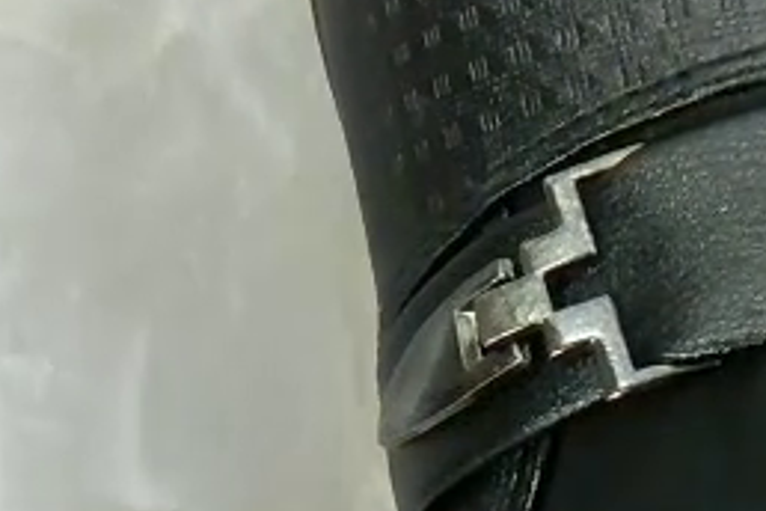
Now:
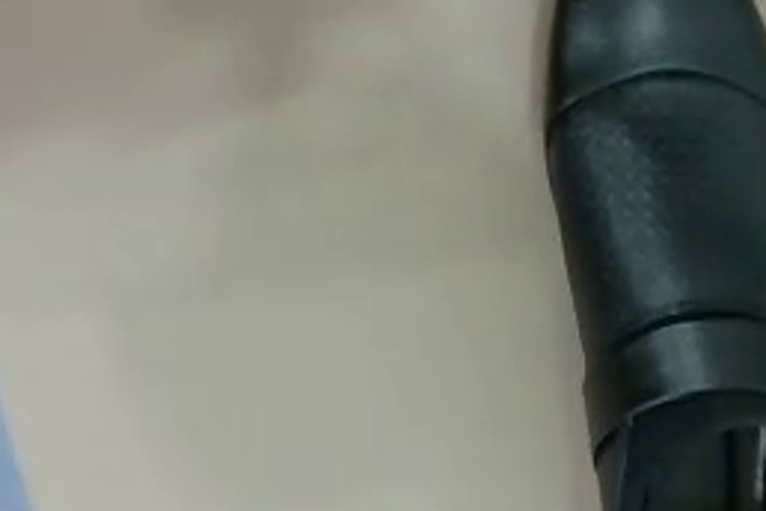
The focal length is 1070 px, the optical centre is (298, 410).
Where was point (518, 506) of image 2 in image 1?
out of view
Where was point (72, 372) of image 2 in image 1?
out of view
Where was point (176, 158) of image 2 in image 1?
out of view
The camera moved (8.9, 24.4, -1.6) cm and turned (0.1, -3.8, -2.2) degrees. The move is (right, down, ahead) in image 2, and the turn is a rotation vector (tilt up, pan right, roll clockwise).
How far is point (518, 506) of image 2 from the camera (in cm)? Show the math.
Match in image 1: out of view, so can't triangulate
Depth: about 40.5 cm
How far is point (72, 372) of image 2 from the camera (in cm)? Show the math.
Match in image 1: out of view, so can't triangulate
Depth: about 40.6 cm
